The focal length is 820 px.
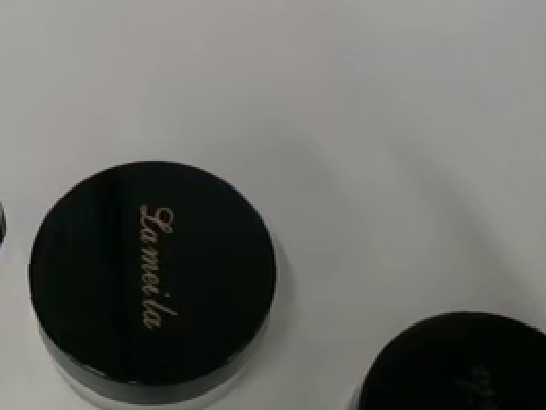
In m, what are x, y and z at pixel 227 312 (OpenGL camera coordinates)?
(-0.010, -0.022, -0.173)

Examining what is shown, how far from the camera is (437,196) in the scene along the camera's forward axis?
0.224m

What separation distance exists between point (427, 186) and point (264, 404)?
77 mm

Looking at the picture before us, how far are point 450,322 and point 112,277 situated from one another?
0.072 metres

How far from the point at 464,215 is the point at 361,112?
4.2cm

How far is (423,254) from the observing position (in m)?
0.213

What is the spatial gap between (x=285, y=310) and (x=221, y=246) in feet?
0.095

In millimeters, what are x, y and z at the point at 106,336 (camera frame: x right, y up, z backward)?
(-35, -27, -167)

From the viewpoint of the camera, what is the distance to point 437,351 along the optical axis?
172mm

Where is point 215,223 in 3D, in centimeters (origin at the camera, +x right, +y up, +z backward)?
(-1.3, -0.4, -18.3)

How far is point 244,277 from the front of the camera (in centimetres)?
17.8

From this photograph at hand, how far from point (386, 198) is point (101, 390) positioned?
0.304 ft

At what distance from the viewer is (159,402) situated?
17.1 centimetres

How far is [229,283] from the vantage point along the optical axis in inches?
6.96

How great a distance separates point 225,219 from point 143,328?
32mm

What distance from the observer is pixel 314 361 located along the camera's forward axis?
0.637 feet

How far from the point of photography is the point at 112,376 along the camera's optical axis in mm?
163

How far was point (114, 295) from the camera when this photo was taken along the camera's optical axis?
17.2 centimetres
